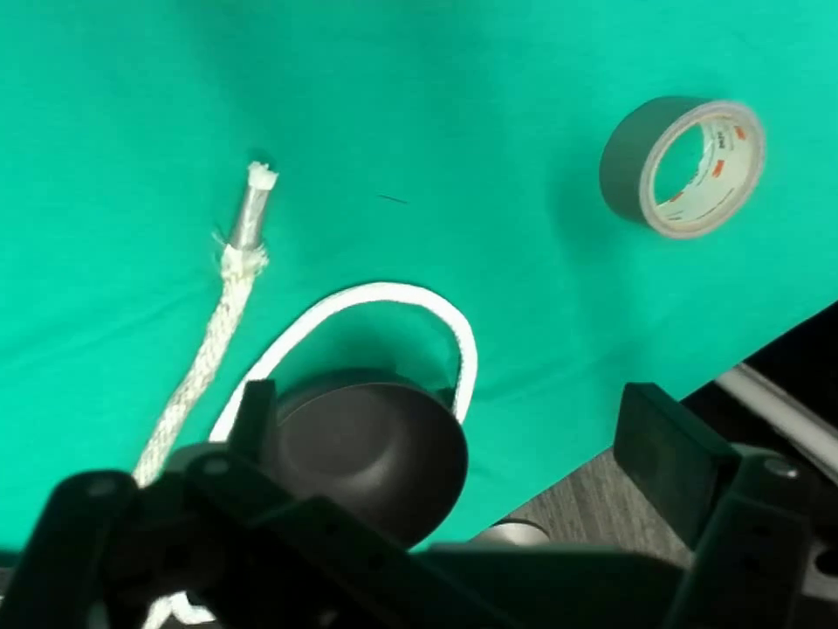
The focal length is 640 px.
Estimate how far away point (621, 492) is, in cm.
168.7
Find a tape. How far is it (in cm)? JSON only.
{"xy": [704, 203], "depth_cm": 48.6}
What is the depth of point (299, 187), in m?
0.450
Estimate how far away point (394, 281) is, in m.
0.497
